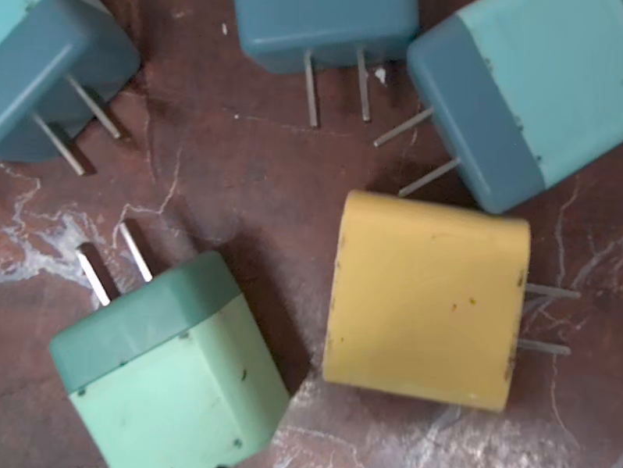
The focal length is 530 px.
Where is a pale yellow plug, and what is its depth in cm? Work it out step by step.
Pixel: (432, 266)
Edge pixels: (332, 285), (519, 316)
Size in pixels = sqrt((519 - 332)^2 + (316 - 285)^2) = 190 px
True size ≈ 4.2 cm
Distance = focal length * true size / size in pixels = 530 * 4.2 / 190 = 11.7 cm
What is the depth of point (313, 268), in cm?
14.6
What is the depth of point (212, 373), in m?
0.12
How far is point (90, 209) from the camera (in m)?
0.15
